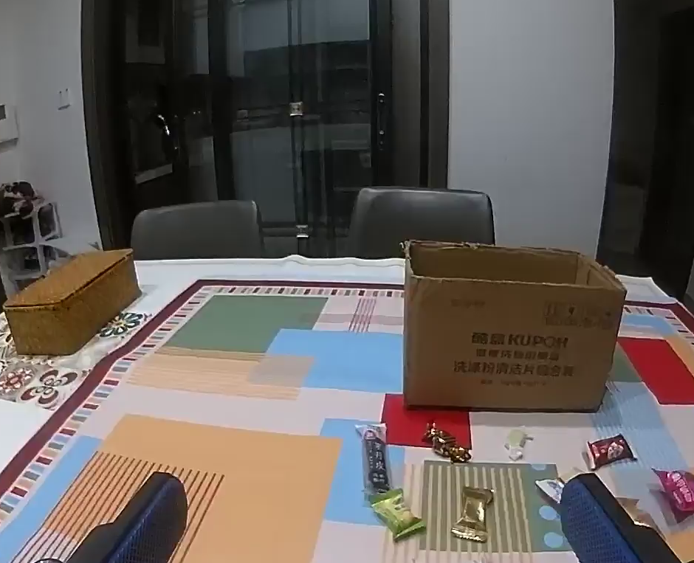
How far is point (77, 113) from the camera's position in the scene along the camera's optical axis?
1774 mm

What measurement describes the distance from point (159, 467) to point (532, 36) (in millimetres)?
1633

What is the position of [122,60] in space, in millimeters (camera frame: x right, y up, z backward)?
(-1093, 1112, -1841)

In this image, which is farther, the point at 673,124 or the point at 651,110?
the point at 651,110

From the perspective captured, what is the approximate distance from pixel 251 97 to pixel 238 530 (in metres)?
1.731

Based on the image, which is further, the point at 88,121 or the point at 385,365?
the point at 88,121

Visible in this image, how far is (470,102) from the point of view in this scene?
147.4 centimetres

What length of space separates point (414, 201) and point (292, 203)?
80.7 centimetres

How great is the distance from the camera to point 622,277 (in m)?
0.868

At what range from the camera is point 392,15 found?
1.512m

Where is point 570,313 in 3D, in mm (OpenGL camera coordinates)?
(225, -28, -419)

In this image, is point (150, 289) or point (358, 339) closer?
point (358, 339)

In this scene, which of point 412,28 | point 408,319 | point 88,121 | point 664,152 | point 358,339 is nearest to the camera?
point 408,319

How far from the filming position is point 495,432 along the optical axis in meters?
0.443

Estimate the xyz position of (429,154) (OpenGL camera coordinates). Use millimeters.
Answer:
(289, 464, -1581)

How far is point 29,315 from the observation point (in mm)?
623

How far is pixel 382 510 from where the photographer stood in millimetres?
344

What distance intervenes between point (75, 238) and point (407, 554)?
228.4 centimetres

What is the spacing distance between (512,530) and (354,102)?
1.631m

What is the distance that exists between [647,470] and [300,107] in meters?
1.695

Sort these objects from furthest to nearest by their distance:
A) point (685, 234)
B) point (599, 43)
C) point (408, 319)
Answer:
1. point (685, 234)
2. point (599, 43)
3. point (408, 319)

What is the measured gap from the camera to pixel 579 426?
1.438ft

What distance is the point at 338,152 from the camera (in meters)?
1.759
